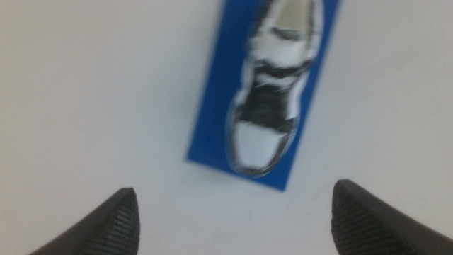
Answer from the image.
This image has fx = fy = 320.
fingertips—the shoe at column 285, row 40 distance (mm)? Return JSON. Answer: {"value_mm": 139}
